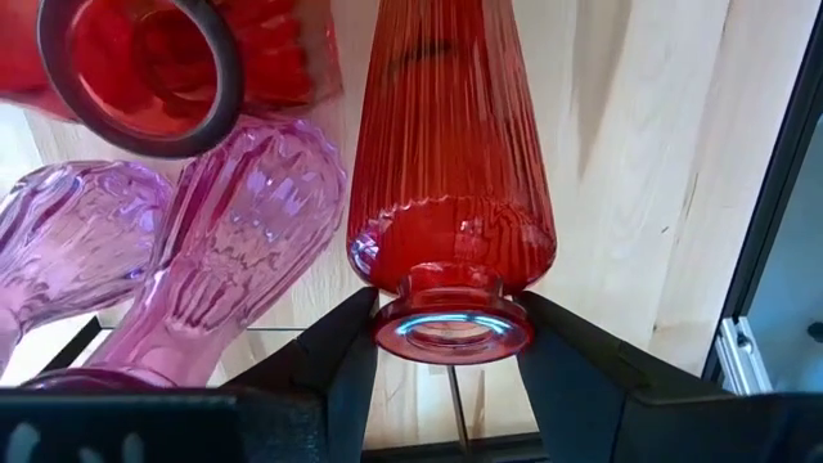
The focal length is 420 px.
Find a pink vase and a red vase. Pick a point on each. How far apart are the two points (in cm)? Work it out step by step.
Pink vase: at (84, 207), depth ≈ 16.2 cm
Red vase: at (453, 243), depth ≈ 8.5 cm
Difference across the image ≈ 13.8 cm
Depth difference = 16.2 - 8.5 = 7.7 cm
Distance = √(difference across the image² + depth difference²) = √(13.8² + 7.7²) = 15.8 cm
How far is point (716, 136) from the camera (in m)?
0.258
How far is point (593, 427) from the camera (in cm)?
6.9
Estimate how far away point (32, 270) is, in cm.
14.8
